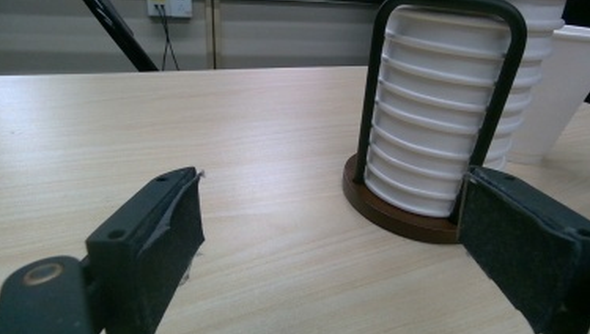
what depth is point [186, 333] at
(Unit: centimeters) 14.0 cm
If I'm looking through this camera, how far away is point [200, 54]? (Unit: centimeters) 154.4 cm
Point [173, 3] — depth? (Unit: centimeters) 137.5 cm
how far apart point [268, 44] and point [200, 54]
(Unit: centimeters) 32.2 cm
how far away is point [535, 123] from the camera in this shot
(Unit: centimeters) 27.5 cm
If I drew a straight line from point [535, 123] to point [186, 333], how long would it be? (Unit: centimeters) 29.5 cm
